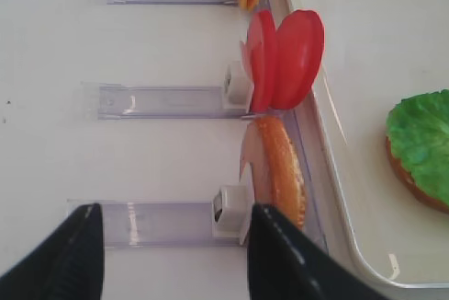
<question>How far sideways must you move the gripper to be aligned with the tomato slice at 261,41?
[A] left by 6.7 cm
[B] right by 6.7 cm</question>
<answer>B</answer>
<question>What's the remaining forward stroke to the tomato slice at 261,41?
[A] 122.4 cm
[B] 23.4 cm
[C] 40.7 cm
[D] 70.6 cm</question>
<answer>B</answer>
